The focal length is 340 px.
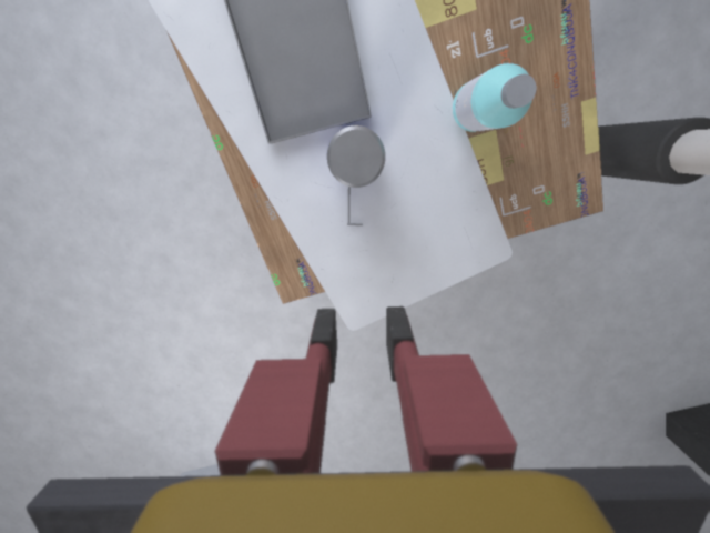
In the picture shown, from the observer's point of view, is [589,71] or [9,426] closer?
[589,71]

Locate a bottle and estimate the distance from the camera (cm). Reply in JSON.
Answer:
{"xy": [494, 99], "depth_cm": 36.0}

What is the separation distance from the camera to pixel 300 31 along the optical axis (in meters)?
0.43

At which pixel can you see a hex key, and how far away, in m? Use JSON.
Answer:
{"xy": [348, 209], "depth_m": 0.509}

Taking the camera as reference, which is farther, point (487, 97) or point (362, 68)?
point (362, 68)

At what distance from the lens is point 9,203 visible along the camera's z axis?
114.3 cm

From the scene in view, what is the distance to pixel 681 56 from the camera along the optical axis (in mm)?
995

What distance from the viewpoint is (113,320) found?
4.240ft

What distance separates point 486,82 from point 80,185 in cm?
130.8

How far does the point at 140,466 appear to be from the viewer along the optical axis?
1546 millimetres

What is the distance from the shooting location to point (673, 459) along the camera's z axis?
5.005ft

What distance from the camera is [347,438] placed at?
1487mm

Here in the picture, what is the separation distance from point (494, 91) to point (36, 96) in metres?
1.36

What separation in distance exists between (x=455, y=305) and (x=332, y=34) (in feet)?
3.39

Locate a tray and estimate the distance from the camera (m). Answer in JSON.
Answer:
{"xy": [300, 64], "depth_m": 0.445}

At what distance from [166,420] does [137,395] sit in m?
0.17

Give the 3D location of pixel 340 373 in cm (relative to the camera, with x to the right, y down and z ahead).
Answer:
(-6.1, 43.8, 137.3)

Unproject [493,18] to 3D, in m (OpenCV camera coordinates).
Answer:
(0.178, -0.319, 0.431)

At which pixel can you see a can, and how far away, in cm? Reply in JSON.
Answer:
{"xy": [356, 157], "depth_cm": 37.1}

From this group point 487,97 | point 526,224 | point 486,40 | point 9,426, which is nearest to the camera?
point 487,97

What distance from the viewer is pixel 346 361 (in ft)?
4.44
